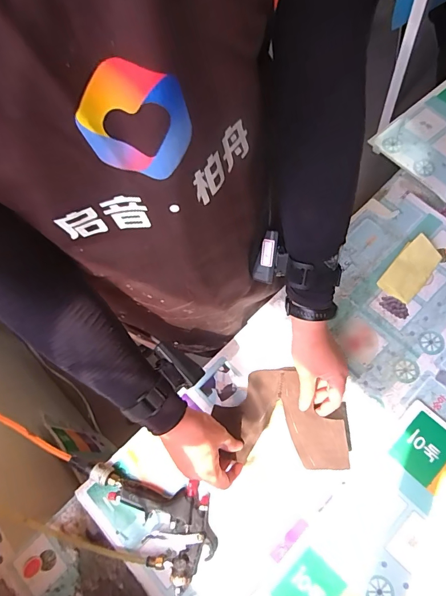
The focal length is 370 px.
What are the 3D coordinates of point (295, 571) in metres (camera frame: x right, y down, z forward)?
(0.103, 0.386, 0.487)

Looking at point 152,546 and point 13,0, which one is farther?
point 152,546

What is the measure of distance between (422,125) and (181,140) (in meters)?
0.69

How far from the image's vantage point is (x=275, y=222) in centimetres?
46.7

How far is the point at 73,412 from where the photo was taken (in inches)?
51.28

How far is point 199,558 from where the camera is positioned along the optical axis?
1.668 feet

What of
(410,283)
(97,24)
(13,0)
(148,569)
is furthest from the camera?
(410,283)

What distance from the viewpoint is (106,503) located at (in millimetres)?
568

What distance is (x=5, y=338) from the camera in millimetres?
1278

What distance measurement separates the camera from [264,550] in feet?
1.68

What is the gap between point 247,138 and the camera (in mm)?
339

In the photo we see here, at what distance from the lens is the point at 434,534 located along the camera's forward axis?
0.48 m

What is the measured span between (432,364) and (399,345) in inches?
2.26

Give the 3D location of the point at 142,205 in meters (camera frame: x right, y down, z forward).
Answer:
(-0.063, -0.073, 0.312)

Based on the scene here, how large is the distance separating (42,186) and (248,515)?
499 mm

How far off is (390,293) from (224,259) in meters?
0.35

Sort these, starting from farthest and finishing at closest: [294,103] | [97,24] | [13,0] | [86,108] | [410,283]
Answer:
1. [410,283]
2. [294,103]
3. [86,108]
4. [97,24]
5. [13,0]

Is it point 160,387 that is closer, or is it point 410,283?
point 160,387

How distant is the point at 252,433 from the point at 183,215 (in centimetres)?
36.6

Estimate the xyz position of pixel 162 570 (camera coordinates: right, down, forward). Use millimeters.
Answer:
(-86, 389, 508)

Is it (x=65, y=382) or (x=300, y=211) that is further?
(x=65, y=382)

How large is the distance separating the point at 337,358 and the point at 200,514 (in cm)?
30.5

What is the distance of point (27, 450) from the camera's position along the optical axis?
2.941ft
